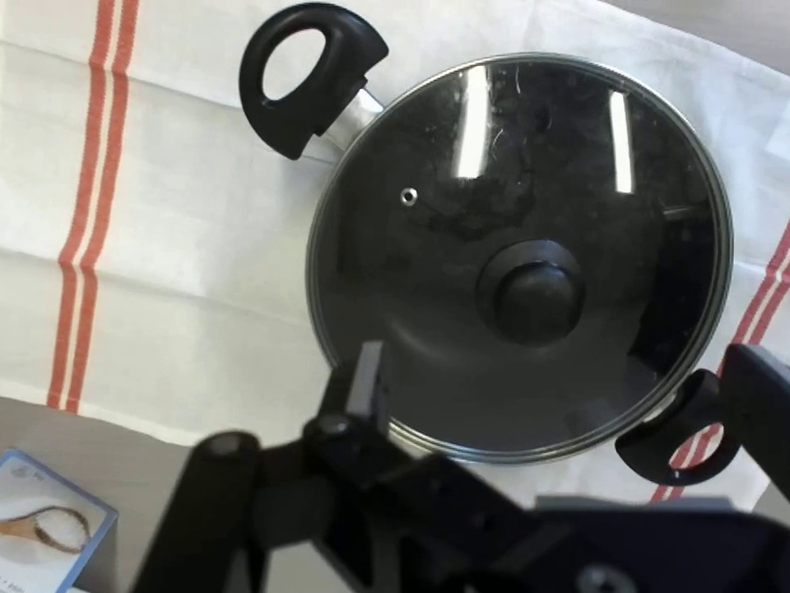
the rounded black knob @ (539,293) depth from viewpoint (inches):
13.8
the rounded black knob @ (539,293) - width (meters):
0.052
